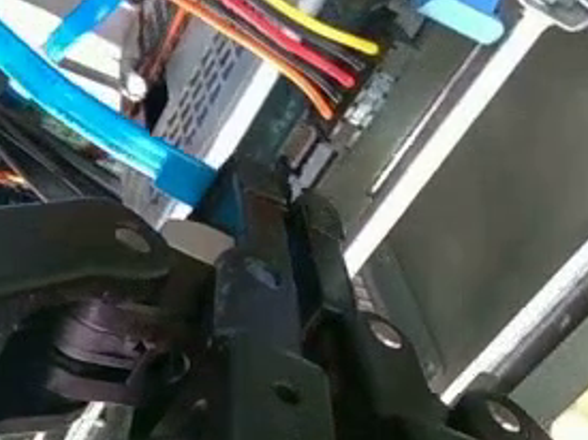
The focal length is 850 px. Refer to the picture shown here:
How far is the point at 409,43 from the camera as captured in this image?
0.522 feet

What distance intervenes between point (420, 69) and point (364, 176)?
2.6 cm

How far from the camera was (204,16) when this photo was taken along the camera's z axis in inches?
6.25

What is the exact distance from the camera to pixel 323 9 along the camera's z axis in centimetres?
16.8

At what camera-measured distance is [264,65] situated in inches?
6.77

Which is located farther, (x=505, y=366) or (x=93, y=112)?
(x=505, y=366)

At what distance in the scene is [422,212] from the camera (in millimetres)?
290

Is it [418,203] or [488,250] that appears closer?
[488,250]

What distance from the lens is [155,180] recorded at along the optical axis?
155 millimetres

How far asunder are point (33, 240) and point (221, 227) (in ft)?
0.157

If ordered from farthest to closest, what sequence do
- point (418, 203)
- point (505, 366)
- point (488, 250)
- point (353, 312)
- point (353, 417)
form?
point (418, 203) → point (488, 250) → point (505, 366) → point (353, 312) → point (353, 417)

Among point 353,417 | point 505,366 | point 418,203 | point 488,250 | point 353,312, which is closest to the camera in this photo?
point 353,417

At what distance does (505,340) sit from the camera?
7.94 inches

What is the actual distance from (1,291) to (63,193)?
17.7cm

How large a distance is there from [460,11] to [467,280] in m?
0.114

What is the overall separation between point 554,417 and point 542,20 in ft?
0.319

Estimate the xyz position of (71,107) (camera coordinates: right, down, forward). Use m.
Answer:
(-0.039, -0.020, 0.149)

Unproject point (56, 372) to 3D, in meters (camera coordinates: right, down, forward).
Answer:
(-0.030, 0.019, 0.104)

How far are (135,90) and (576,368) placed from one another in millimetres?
139

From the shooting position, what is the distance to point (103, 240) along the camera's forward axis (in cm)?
10.5

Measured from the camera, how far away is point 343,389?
0.384 feet

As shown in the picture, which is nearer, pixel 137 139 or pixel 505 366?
pixel 137 139

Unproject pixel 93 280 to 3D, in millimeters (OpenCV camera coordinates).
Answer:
(-24, 7, 99)
